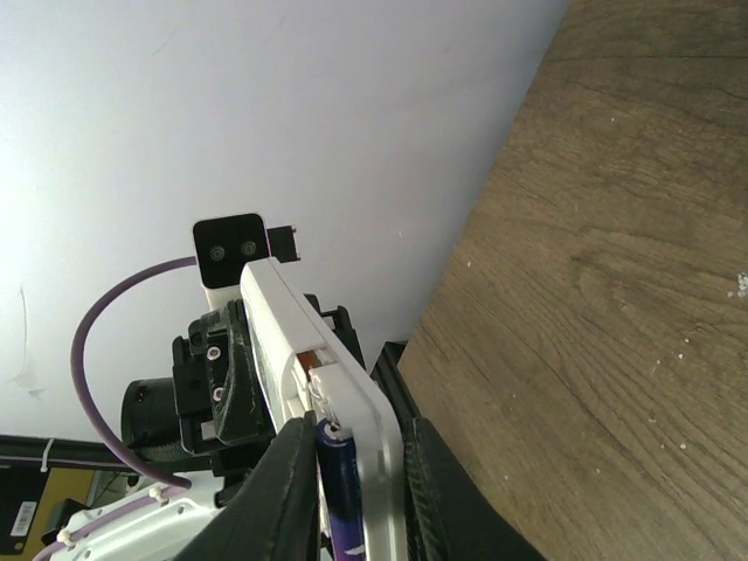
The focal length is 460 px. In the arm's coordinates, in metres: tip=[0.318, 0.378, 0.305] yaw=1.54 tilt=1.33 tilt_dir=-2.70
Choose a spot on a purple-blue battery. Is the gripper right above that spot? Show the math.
Purple-blue battery: at (336, 449)
Where the gripper would land: right of the picture
Offset right in the picture: about 0.006 m (as if seen from straight overhead; perspective puts the point's pixel left of the landing spot)
Offset up in the picture: about -0.004 m
Picture right, in the arm's axes = (cos(yaw), sin(yaw)) = (cos(1.54), sin(1.54)) = (0.031, 1.000)
Picture up, in the arm's axes = (-sin(yaw), cos(yaw)) = (-1.000, 0.031)
Move = offset right * picture right + offset up * picture up = 0.006 * (0.031, 1.000) + (-0.004) * (-1.000, 0.031) = (0.004, 0.006) m
New position = tip + move = (0.318, 0.378) + (0.004, 0.006) = (0.322, 0.384) m
Length of the move = sqrt(0.004^2 + 0.006^2) = 0.007 m
Lined up (within 0.02 m)? 0.007 < 0.02, so yes
